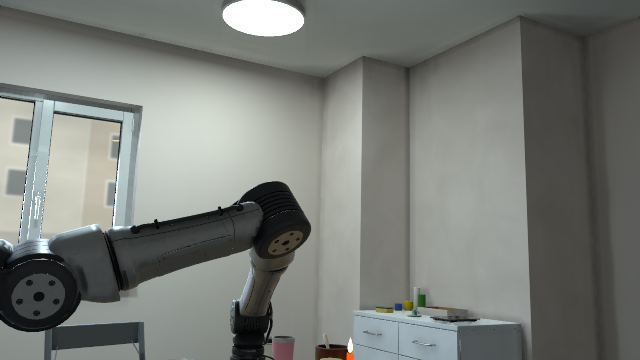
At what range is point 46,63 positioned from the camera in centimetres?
316.3

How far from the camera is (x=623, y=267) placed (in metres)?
2.95

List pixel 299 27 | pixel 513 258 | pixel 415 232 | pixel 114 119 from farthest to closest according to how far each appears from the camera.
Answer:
pixel 415 232 > pixel 114 119 > pixel 299 27 > pixel 513 258

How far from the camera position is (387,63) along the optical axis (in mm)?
3769

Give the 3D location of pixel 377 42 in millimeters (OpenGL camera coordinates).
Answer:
(368, 880, -3453)

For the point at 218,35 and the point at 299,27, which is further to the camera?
the point at 218,35

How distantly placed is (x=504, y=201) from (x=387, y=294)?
1.01m

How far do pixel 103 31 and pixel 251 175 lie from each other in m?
1.30

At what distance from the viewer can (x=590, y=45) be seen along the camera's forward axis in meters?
3.26

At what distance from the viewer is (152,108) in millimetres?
3441

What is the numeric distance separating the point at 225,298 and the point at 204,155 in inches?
37.34

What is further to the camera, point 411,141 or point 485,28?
point 411,141

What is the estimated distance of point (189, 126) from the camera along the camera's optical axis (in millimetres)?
3547

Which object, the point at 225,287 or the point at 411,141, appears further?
the point at 411,141

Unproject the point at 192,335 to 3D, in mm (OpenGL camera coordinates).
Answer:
(-800, -975, -3385)

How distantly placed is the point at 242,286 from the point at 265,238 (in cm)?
291.0

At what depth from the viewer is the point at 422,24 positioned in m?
3.18

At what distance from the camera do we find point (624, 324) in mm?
2914

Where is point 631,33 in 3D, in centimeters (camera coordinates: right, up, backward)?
(175.8, 82.7, -304.6)

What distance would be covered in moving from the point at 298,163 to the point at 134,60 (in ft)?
4.27

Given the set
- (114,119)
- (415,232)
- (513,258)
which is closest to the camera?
(513,258)

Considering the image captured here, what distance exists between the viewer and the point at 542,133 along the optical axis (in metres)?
3.00

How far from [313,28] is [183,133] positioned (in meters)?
1.08
